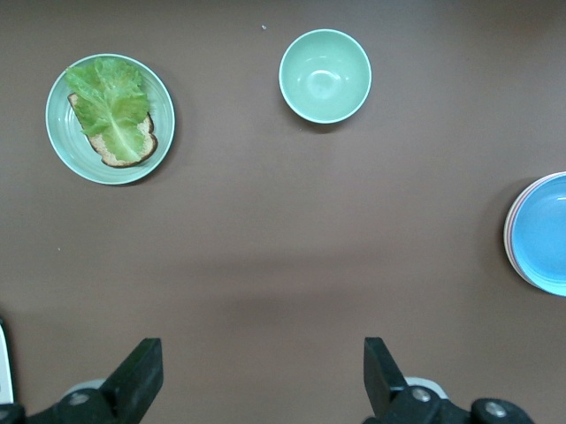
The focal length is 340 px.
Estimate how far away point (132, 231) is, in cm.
56.8
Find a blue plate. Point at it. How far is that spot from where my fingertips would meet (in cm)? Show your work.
Where the fingertips would meet: at (264, 345), depth ≈ 16.4 cm
Blue plate: at (539, 224), depth ≈ 55.9 cm
Forward = object depth − fingertip depth = 55.9 − 16.4 = 39.5 cm
Right of the fingertips ≈ 42.9 cm
Down from the fingertips ≈ -4.7 cm
Straight-line distance = √(forward² + right² + down²) = √(39.5² + 42.9² + (-4.7)²) = 58.5 cm
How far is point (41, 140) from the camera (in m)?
0.556
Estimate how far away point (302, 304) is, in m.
0.578
